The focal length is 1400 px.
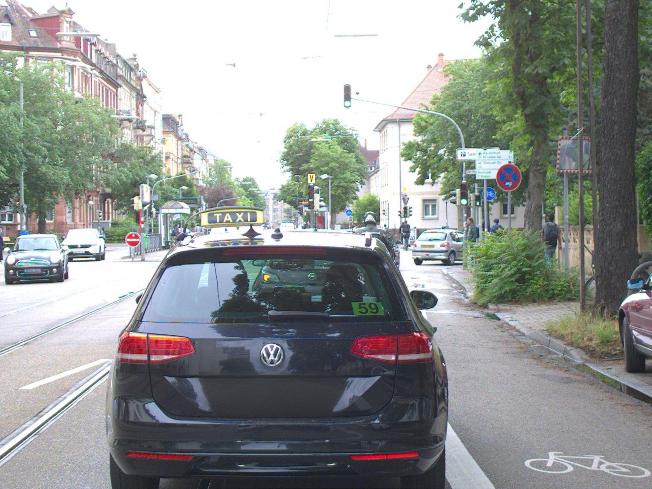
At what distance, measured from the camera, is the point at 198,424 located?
638cm

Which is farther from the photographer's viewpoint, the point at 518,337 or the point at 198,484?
the point at 518,337

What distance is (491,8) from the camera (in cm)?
2655

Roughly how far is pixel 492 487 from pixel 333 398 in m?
2.21

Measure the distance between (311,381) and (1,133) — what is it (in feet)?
238

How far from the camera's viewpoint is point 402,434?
21.1 feet

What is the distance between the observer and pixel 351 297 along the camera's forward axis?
6.53m

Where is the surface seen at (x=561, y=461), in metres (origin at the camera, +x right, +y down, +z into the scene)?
(1.55, 1.42, 9.21)

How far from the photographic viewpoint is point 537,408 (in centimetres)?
1194

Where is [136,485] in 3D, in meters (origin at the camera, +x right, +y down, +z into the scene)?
(-0.88, 1.12, 6.50)

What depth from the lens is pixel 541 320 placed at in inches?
901

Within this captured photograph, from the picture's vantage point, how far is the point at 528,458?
30.5ft

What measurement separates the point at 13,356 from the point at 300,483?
1024cm

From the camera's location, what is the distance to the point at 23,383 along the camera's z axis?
43.2 feet

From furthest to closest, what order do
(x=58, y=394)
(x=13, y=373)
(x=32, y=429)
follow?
(x=13, y=373) > (x=58, y=394) > (x=32, y=429)

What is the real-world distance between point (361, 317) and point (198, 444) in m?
0.95

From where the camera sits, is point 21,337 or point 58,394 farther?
point 21,337

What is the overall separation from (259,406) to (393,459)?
659 mm

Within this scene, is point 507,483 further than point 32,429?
No

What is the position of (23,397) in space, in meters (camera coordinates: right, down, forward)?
(-2.63, 1.32, 12.13)

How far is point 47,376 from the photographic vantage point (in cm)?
1385

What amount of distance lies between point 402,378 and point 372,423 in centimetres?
25

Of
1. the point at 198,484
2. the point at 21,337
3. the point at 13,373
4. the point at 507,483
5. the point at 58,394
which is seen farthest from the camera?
the point at 21,337
